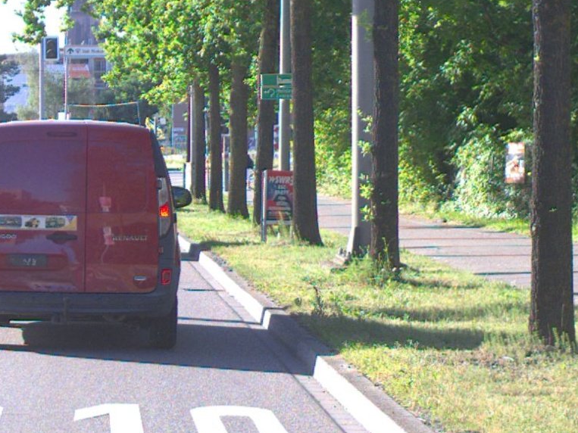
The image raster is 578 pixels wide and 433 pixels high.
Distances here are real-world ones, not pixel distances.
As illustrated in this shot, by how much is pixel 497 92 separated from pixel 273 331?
38.4m

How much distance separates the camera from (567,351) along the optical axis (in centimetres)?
1720

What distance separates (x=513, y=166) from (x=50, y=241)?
37.5m

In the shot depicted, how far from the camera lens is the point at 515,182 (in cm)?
5569

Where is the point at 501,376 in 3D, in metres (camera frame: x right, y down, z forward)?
(1.27, 0.95, 15.67)

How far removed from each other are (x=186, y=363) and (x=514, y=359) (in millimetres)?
2672

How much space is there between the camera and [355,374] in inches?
646

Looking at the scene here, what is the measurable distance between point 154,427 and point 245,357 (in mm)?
4903

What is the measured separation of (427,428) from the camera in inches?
514

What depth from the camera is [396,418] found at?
14214mm

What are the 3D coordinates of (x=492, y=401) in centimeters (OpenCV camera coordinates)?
(108, 98, 1392)

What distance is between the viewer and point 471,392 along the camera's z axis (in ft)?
47.8

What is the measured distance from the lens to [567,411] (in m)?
13.6

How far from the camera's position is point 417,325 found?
20.0 m

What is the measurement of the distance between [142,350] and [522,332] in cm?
283

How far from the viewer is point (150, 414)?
14.8m

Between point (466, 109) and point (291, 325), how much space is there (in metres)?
37.7

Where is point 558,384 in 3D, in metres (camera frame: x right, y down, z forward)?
(1.56, 0.97, 15.19)
